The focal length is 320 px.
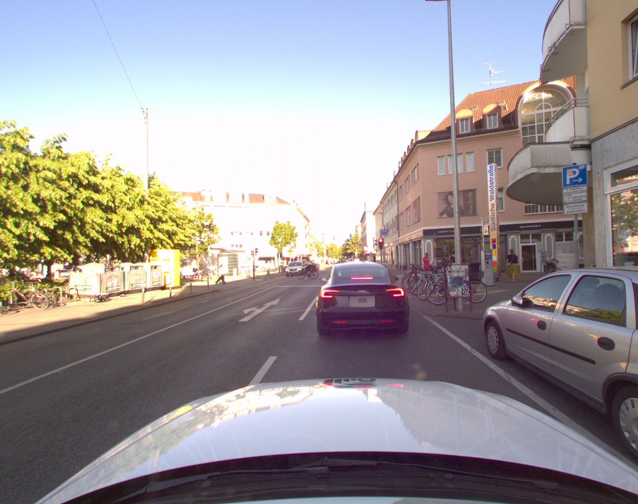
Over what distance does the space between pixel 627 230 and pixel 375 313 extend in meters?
7.26

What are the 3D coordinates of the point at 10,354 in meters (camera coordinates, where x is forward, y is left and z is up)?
(6.56, 5.80, -1.92)

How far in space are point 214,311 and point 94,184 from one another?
34.0 ft

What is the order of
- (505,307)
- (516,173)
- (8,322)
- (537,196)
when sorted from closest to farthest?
(505,307) → (516,173) → (8,322) → (537,196)

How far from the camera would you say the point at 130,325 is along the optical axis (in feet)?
30.1

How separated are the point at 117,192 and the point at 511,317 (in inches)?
733

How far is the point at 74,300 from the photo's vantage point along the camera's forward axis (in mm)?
14890

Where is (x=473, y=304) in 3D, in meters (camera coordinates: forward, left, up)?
(9.23, -4.66, -1.55)

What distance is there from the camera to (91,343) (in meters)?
6.90

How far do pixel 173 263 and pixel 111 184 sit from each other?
5.48 metres

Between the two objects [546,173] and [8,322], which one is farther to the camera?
[8,322]

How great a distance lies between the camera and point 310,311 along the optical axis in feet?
31.2

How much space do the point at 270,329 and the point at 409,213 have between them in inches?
1096

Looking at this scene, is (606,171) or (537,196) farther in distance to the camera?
(537,196)

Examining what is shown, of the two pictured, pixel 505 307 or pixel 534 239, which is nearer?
pixel 505 307

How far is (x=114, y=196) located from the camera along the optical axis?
17.0m

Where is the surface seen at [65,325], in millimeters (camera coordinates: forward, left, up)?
(9510, 6980, -2022)

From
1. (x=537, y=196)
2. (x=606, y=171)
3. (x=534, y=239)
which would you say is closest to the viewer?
(x=606, y=171)

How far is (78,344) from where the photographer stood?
6.98 metres

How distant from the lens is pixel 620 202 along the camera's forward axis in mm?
7529

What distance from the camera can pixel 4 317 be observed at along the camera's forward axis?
11039 mm

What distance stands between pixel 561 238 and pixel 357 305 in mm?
28835

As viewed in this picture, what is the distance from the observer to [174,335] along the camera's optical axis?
7.17 meters
